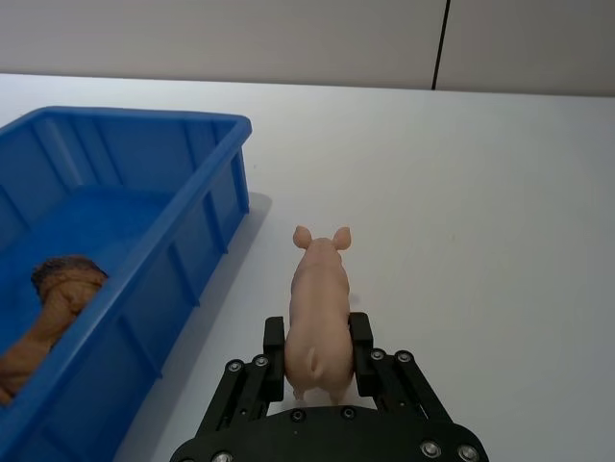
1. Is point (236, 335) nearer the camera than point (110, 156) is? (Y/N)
Y
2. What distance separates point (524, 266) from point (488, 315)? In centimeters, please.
Approximately 5.4 cm
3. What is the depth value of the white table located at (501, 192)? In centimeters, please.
Approximately 31.3 cm
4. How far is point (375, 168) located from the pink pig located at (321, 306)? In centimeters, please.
Approximately 21.4 cm
